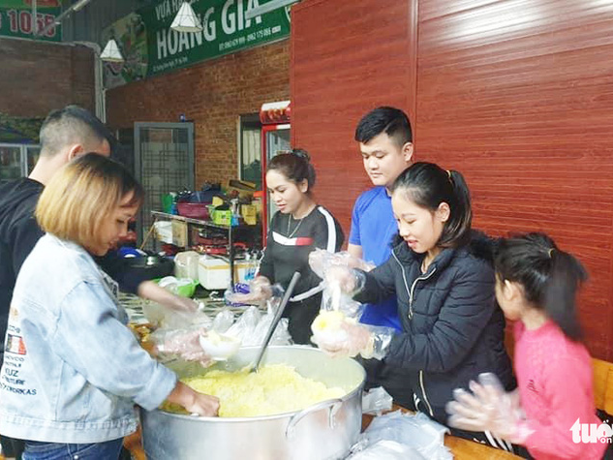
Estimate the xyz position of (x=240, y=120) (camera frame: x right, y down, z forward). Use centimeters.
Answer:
(-89, -149, 776)

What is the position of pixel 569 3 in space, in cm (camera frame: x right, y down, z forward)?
(106, -92, 227)

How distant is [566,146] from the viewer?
90.6 inches

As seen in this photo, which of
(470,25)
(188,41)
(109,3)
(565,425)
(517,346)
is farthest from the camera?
(109,3)

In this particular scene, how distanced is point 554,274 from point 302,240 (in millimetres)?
1255

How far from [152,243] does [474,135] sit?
7106 mm

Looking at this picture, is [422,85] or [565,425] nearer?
[565,425]

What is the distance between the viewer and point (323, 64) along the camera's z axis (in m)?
3.68

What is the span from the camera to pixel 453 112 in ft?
9.20

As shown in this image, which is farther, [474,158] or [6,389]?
[474,158]

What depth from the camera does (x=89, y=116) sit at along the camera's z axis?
6.63 ft

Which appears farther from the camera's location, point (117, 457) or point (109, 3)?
point (109, 3)

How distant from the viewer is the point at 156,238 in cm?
863

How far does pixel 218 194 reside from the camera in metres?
7.52

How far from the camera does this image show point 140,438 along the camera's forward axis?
1.37 meters

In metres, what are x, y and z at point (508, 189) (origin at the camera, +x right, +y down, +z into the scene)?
(0.92, -0.18, 2.55)

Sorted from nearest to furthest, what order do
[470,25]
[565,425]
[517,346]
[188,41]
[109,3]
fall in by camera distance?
[565,425] < [517,346] < [470,25] < [188,41] < [109,3]

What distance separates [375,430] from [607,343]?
1.36 meters

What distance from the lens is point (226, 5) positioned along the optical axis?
24.8 feet

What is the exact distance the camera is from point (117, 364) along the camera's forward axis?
112cm

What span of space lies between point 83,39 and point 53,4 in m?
0.80

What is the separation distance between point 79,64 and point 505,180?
36.5ft

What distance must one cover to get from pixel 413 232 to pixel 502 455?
0.56 metres
